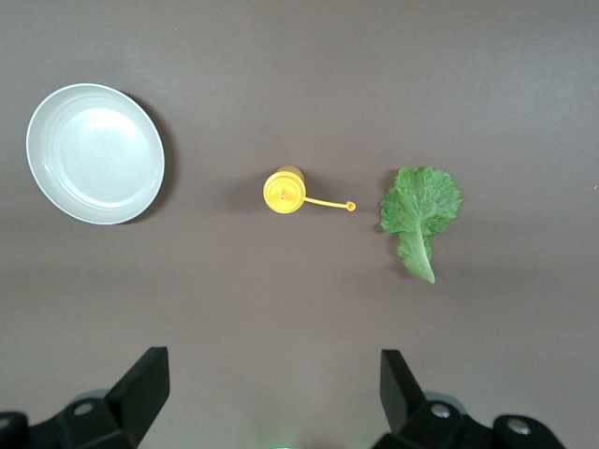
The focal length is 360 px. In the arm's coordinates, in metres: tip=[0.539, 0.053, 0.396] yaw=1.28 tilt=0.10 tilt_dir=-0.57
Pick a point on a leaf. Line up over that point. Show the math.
Leaf: pixel (423, 201)
Going straight down, the gripper lands at: (299, 210)
Error right in the picture: about 0.182 m
Error up in the picture: about 0.017 m
Picture right, in the arm's axes = (cos(yaw), sin(yaw)) = (cos(1.28), sin(1.28)) = (0.287, 0.958)
Picture up, in the arm's axes = (-sin(yaw), cos(yaw)) = (-0.958, 0.287)
Move = error right * picture right + error up * picture up = 0.182 * (0.287, 0.958) + 0.017 * (-0.958, 0.287) = (0.036, 0.179) m
New position = tip + move = (0.539, 0.053) + (0.036, 0.179) = (0.575, 0.232) m
Length of the move = sqrt(0.036^2 + 0.179^2) = 0.183 m
Lined up to begin with (within 0.02 m)? 0.183 >= 0.02, so no
